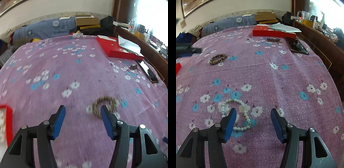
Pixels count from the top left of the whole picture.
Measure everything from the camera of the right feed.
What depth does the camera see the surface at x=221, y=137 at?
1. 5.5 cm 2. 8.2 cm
1.
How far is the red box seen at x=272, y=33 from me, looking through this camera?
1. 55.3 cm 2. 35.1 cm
2.
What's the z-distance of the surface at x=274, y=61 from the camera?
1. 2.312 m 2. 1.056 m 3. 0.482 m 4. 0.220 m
4.
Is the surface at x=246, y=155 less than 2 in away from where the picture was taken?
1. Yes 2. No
2.
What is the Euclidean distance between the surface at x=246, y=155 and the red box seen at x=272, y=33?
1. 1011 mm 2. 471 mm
2.
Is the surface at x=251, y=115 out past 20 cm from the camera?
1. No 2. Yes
1.
